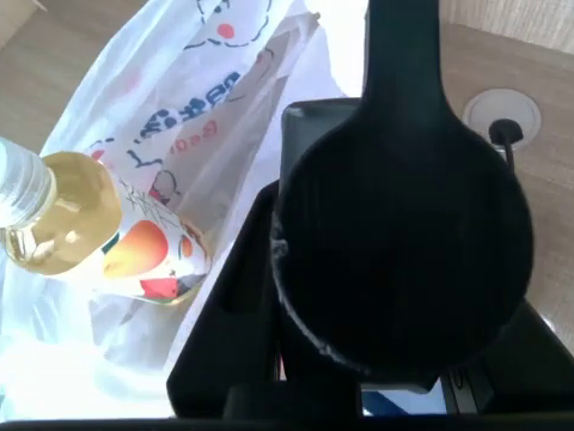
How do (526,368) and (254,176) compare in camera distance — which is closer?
(526,368)

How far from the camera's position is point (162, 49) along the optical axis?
0.274 m

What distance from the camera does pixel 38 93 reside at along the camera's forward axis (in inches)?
18.10

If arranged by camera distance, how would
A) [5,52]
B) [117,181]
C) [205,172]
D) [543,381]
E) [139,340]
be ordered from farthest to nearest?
[5,52], [205,172], [139,340], [117,181], [543,381]

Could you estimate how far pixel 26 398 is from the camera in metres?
0.227

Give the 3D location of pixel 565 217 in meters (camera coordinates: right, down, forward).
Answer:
(0.199, 0.001, 0.264)

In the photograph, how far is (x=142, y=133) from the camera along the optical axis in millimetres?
296

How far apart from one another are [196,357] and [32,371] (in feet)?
0.678

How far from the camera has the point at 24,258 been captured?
0.677 ft

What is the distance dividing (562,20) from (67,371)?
0.412 m

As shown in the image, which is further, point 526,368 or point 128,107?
point 128,107

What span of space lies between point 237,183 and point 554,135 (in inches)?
10.10

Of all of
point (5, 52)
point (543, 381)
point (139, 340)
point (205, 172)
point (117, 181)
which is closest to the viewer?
point (543, 381)

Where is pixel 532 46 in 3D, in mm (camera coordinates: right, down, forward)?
(202, -140, 305)

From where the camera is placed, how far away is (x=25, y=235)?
7.80 inches

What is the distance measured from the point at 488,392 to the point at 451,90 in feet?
1.032

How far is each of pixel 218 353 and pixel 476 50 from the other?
362mm

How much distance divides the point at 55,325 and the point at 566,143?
0.379 meters

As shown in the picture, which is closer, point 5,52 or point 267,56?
point 267,56

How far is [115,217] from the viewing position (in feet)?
0.721

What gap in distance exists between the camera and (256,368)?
7.0cm

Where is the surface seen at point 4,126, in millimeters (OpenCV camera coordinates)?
(-315, -100, 452)

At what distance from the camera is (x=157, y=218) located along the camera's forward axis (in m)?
0.256
